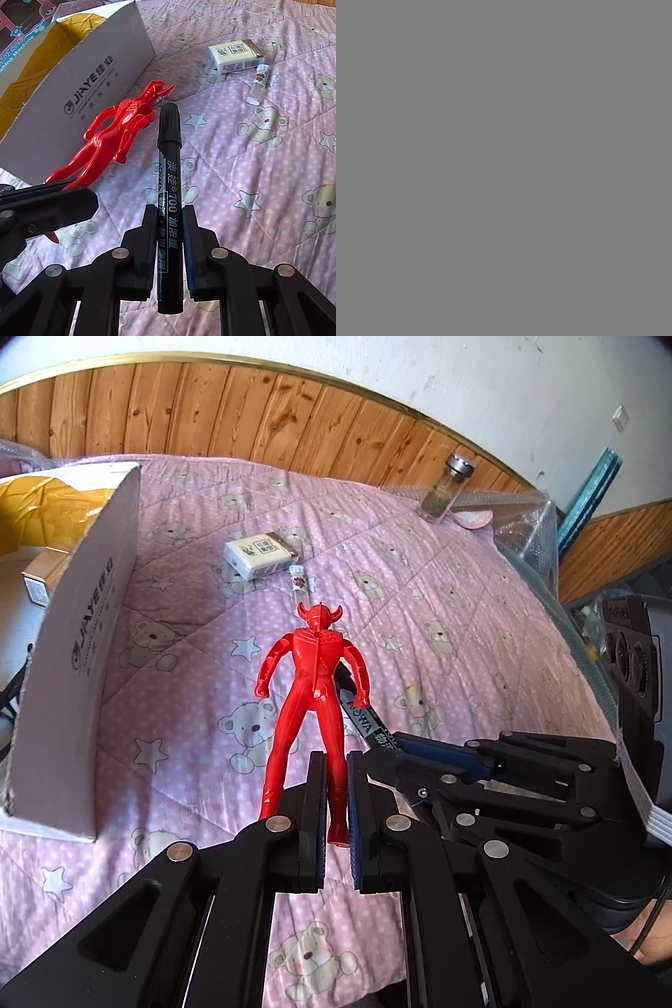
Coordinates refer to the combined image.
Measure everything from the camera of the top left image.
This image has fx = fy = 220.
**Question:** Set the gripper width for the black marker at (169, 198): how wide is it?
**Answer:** 1.3cm wide.

